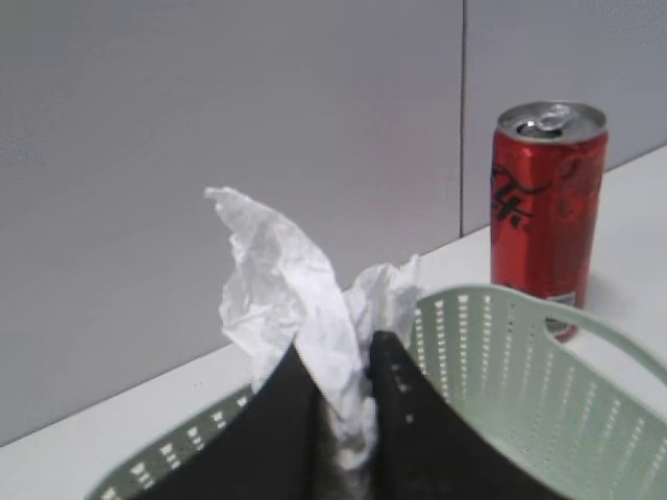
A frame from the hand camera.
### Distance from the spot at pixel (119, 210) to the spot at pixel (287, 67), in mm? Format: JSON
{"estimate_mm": 161}

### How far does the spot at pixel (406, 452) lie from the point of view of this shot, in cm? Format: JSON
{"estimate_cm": 7.2}

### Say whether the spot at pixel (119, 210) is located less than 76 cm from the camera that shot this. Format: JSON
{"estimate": true}

